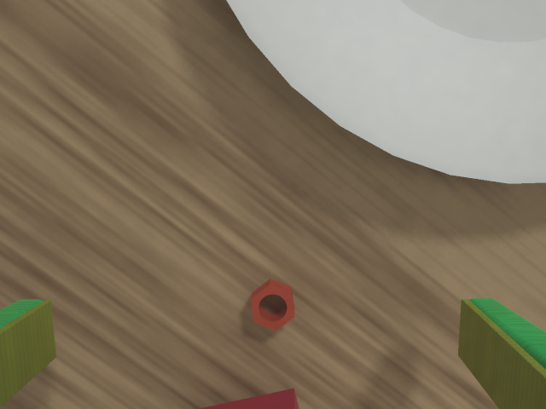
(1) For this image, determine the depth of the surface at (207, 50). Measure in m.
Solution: 0.127
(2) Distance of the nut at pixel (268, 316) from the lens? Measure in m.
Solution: 0.133
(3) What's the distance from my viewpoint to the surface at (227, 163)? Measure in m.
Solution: 0.131
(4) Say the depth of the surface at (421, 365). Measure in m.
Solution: 0.137
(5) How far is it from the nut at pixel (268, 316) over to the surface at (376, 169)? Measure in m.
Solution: 0.057
